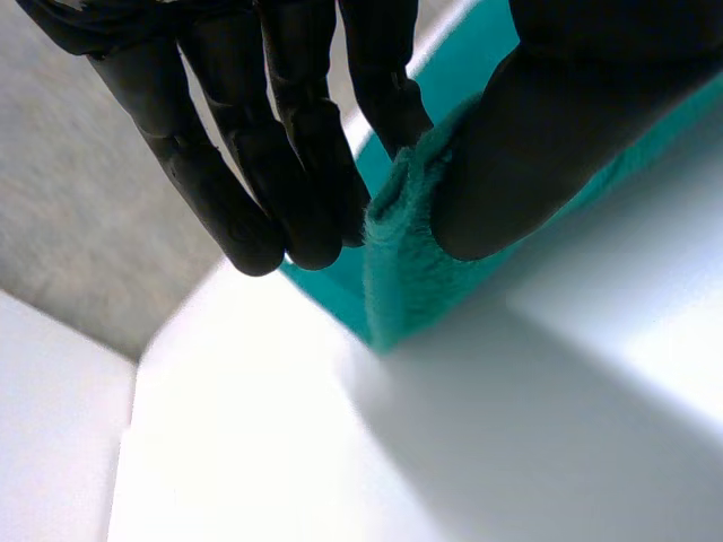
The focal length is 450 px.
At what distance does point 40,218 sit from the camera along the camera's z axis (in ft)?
1.550

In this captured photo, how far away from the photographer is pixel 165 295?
0.568 meters

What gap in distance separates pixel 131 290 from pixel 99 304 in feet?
0.127

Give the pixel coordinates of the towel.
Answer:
(402, 253)

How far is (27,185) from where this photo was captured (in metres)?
0.457

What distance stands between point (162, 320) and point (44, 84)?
29.2 centimetres

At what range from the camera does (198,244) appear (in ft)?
1.828

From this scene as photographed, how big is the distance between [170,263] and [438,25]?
422mm

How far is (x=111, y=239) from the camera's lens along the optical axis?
51.3 centimetres

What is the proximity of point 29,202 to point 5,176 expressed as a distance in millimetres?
32

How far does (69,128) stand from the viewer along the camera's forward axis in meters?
0.450

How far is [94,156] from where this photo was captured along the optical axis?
0.469 m

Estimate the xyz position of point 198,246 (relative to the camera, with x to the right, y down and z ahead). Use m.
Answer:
(-0.207, -0.035, 0.559)

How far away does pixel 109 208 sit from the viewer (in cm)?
49.7

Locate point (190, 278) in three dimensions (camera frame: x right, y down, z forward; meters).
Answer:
(-0.222, 0.005, 0.572)
